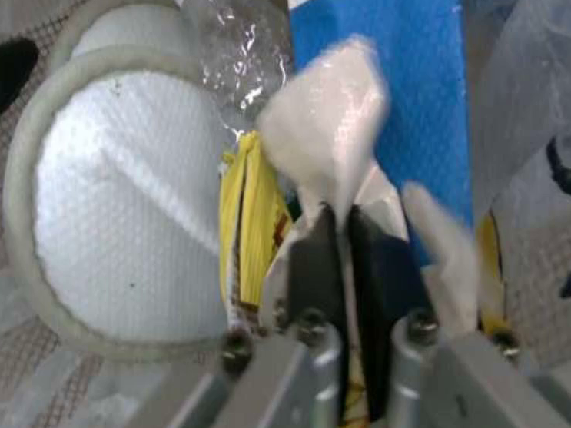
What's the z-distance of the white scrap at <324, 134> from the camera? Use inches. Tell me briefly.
The white scrap at <324, 134> appears at a camera distance of 5.3 inches.
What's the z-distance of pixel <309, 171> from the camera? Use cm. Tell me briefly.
In this image, the depth of pixel <309, 171> is roughly 13.9 centimetres.
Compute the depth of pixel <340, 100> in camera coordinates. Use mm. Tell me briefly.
The distance from the camera to pixel <340, 100> is 136 millimetres.
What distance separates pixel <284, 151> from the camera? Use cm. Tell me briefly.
Pixel <284, 151> has a depth from the camera of 14.4 centimetres.
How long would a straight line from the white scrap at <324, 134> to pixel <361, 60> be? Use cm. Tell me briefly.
Between the white scrap at <324, 134> and pixel <361, 60>, the distance is 2.6 centimetres.
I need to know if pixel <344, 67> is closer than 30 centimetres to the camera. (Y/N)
Y.
